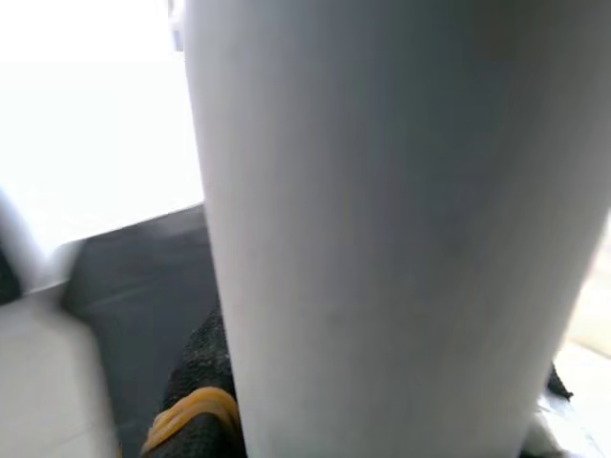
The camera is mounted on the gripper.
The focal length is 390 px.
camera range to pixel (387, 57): 0.040m
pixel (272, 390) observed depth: 0.062m
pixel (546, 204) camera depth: 0.046m
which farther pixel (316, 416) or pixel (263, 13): Pixel (316, 416)
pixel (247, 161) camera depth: 0.048m
